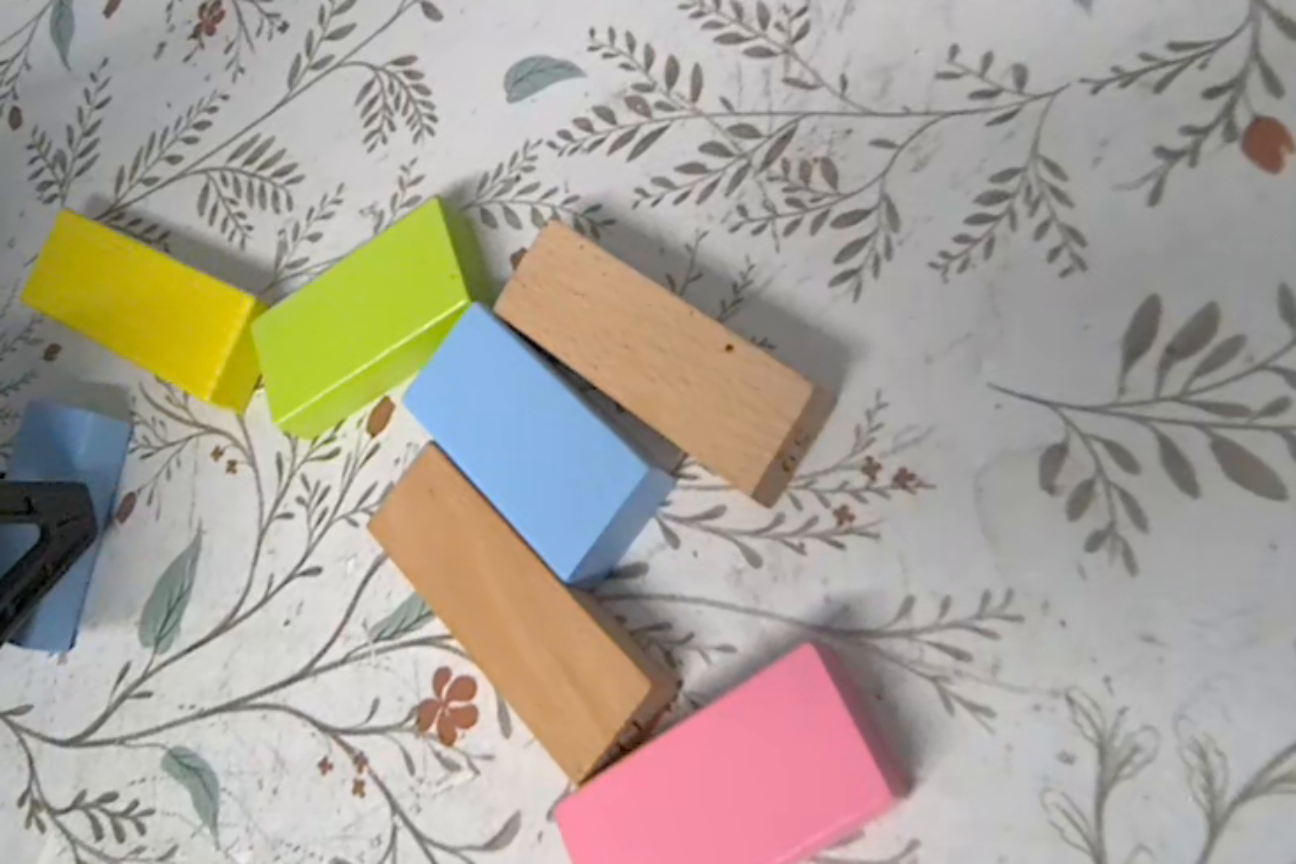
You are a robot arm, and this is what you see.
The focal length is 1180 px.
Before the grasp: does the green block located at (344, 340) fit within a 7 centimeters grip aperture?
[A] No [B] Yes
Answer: [B] Yes
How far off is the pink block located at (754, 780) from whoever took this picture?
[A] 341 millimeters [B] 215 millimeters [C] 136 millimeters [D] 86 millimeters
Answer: [B] 215 millimeters
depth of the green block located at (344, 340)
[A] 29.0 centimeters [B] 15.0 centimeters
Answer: [A] 29.0 centimeters
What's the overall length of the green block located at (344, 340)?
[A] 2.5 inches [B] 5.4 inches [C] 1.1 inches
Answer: [A] 2.5 inches
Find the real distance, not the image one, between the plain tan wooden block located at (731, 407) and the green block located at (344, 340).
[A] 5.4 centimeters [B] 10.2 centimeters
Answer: [B] 10.2 centimeters
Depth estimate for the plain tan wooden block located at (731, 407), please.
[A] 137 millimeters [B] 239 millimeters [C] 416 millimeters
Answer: [B] 239 millimeters
